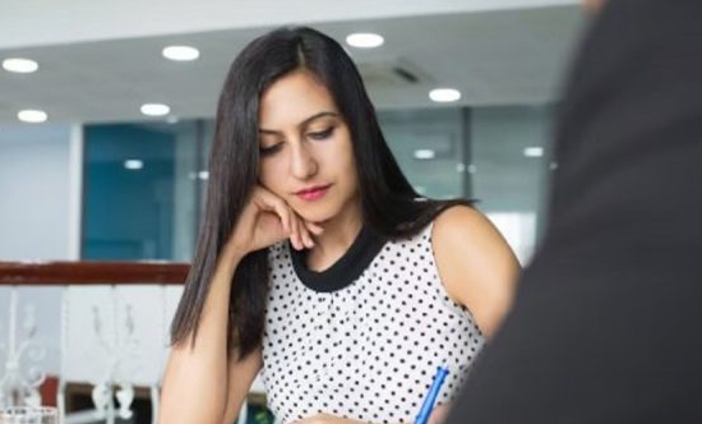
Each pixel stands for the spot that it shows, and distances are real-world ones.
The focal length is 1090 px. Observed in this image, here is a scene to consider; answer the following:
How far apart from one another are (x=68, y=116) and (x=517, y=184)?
3522 millimetres

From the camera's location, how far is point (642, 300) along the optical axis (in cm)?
33

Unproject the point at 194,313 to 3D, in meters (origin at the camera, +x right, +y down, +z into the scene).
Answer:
(-0.24, 0.15, 1.66)

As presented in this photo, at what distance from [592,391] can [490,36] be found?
17.0 feet

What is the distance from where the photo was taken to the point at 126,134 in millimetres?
9774

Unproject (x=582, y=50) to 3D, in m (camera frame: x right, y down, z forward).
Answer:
(0.08, -0.05, 0.37)

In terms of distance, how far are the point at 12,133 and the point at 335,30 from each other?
6.85 meters

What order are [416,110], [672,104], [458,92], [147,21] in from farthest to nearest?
[416,110]
[458,92]
[147,21]
[672,104]

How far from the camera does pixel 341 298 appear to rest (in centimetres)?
171

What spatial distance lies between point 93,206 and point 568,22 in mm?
5912

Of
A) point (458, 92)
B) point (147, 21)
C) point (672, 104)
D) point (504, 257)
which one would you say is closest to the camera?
point (672, 104)

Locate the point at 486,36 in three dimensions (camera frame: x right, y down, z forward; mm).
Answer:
(672, -868, 5390)

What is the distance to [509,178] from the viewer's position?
8.57 metres

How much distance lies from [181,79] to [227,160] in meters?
5.16

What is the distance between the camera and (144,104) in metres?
7.74

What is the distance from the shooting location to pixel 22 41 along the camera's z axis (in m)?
5.66

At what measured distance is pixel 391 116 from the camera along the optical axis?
8.77 meters

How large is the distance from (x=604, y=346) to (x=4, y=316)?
11.1 meters

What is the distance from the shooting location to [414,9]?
16.2 feet

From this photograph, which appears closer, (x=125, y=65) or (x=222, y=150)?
(x=222, y=150)

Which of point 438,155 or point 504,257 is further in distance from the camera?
point 438,155

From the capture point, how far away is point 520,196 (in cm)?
859

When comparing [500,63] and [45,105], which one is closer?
[500,63]
